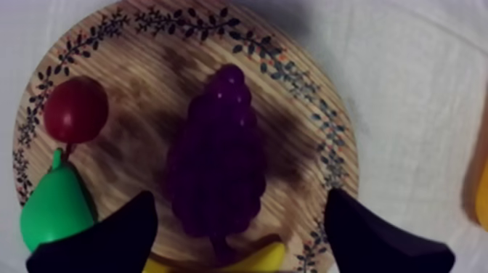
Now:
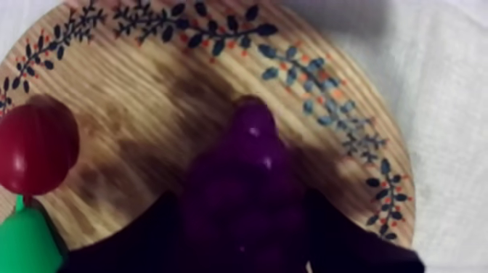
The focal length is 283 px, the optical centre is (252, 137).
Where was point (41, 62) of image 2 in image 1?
[79, 53]
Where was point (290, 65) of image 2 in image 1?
[250, 42]
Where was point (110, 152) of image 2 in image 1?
[132, 112]
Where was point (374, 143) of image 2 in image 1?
[311, 88]
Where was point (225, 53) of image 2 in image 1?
[209, 38]
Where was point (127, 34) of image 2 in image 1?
[145, 30]
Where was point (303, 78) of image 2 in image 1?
[258, 50]
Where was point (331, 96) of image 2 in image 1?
[278, 59]
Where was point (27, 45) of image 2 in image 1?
[68, 41]
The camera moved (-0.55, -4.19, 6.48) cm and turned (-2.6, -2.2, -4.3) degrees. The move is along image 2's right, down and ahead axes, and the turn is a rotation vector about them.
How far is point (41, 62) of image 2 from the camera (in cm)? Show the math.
Match in image 1: (79, 53)
Lens distortion: too large to triangulate
Depth ≈ 11.8 cm
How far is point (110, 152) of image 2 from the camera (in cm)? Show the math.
Match in image 1: (132, 112)
Lens distortion: too large to triangulate
Depth ≈ 13.4 cm
